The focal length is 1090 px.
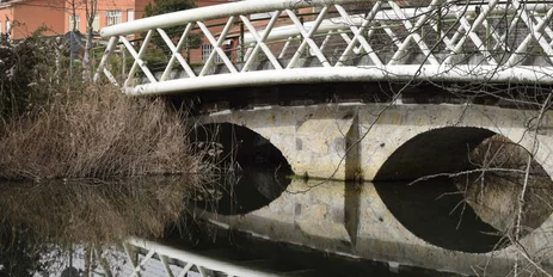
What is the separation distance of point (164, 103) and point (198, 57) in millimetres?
21204

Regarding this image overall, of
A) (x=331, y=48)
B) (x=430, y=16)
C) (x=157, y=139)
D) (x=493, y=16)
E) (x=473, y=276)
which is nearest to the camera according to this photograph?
(x=430, y=16)

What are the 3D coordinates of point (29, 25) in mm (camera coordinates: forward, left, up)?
(53145, 12118, 5533)

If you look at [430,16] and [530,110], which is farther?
[530,110]

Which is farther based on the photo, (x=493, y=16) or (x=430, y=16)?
(x=493, y=16)

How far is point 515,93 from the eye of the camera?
15.8 meters

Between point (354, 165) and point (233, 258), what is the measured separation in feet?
22.5

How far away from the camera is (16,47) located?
18.0 m

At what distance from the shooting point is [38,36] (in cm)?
1873

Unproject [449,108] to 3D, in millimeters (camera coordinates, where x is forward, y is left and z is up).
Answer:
(16332, -2591, 456)

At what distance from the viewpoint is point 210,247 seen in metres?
12.1

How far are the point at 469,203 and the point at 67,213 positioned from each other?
647 centimetres

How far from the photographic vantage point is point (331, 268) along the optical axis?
11.0 metres

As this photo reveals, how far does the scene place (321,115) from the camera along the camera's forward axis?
18.0 metres

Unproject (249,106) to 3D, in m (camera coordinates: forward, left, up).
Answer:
(19.01, 0.48, 0.55)

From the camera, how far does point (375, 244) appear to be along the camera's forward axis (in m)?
12.7

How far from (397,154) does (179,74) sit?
13.9 ft

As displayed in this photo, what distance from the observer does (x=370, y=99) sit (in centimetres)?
1728

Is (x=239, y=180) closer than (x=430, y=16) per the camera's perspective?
No

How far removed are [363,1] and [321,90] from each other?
8.25ft

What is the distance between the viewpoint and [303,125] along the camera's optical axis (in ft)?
59.9

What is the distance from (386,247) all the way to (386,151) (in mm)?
5092

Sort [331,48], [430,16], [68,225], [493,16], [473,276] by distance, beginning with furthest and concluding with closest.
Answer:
1. [331,48]
2. [493,16]
3. [68,225]
4. [473,276]
5. [430,16]
